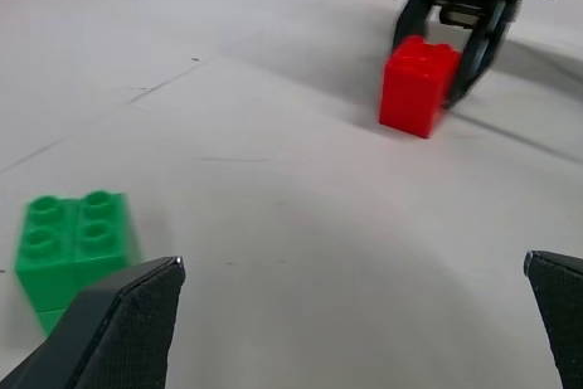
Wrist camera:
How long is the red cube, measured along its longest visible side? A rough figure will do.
My estimate is 5 centimeters.

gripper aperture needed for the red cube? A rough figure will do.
Probably around 3 centimeters.

